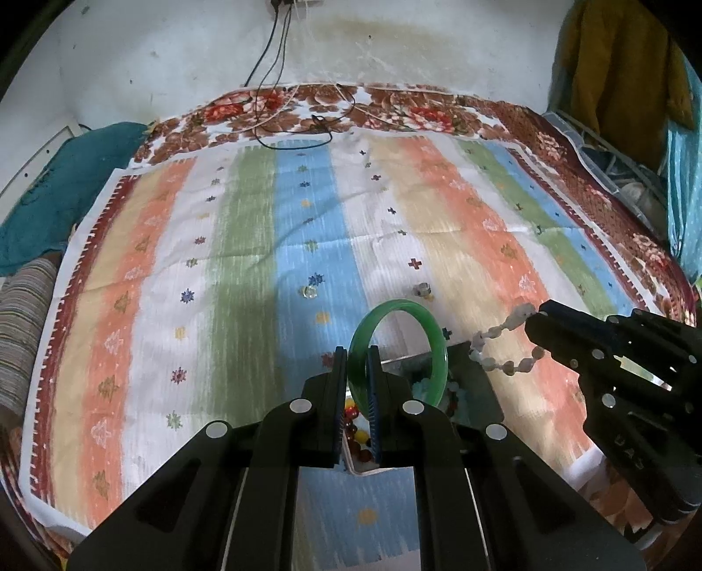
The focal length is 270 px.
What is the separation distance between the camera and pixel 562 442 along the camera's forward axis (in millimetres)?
223

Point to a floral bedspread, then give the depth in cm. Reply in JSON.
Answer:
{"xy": [395, 112], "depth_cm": 72.6}

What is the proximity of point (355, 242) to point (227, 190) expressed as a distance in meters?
0.295

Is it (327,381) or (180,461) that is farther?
(327,381)

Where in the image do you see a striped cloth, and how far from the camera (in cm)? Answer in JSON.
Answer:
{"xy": [246, 246], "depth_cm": 39.0}

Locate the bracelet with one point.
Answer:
[500, 347]

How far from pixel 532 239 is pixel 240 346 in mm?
547

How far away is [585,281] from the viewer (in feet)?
1.307

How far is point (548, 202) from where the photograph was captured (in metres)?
0.562

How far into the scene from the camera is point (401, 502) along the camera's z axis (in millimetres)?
199

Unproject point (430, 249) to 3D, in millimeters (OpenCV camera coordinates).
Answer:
(116, -62, 403)

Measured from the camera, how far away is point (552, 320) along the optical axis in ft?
0.380

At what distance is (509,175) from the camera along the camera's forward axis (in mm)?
610

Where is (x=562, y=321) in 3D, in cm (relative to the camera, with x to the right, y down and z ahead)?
(11.1, 1.7, 11.3)

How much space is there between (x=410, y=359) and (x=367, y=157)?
0.488m

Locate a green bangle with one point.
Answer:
(435,334)

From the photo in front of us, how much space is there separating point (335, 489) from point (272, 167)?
582 millimetres

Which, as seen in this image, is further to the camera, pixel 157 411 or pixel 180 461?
pixel 157 411

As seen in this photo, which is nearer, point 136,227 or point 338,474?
point 338,474

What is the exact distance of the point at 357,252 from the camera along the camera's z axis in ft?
1.289

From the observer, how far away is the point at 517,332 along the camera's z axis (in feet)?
1.074
